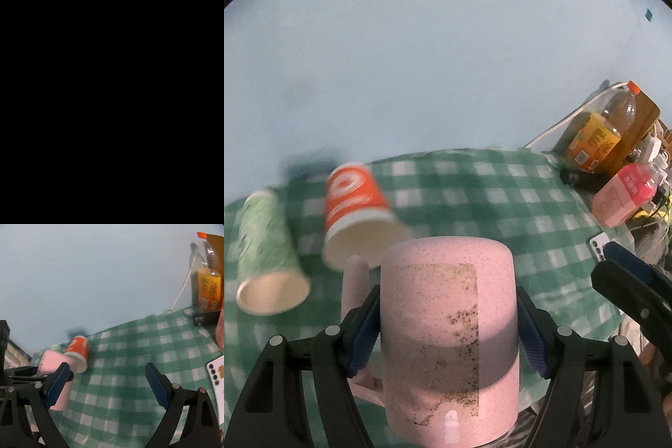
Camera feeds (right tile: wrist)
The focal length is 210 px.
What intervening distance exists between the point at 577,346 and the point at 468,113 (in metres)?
0.332

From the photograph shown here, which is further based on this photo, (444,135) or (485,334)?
(444,135)

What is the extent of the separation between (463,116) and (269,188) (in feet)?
1.117

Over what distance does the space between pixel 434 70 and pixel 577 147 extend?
1.159 ft

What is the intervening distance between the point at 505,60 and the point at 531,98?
0.098 m

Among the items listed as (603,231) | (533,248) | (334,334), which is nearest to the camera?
(334,334)

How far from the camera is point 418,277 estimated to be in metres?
0.079

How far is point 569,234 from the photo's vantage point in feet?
1.079

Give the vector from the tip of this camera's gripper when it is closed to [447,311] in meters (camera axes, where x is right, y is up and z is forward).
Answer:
(0.001, 0.008, -0.056)

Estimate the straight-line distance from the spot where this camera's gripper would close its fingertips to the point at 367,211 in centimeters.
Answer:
10.3

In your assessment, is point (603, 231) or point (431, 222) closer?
point (431, 222)

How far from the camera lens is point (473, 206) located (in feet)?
1.034

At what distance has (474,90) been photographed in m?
0.267

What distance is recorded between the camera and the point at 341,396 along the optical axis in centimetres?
4.2

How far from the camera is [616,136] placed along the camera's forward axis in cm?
30.9

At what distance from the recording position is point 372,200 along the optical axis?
20.0cm

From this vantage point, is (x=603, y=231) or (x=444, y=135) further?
(x=603, y=231)

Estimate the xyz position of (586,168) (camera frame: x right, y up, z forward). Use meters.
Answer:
(0.315, 0.131, 0.399)

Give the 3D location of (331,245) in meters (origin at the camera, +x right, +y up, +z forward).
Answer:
(-0.112, -0.020, 0.181)

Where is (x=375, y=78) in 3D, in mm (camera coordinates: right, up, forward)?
(-88, 180, 205)

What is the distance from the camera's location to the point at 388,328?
0.079 m

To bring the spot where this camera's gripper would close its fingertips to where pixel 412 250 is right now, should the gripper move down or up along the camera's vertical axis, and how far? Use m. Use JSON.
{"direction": "up", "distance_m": 0.029}

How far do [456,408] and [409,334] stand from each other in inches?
1.45

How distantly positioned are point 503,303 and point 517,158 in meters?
0.374

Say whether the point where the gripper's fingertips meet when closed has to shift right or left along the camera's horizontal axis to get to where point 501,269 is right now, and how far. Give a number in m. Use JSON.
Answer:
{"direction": "right", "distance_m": 0.024}

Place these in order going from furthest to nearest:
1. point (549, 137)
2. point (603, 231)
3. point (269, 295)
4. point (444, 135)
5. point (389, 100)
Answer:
point (549, 137), point (603, 231), point (444, 135), point (389, 100), point (269, 295)

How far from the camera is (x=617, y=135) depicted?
31.3 cm
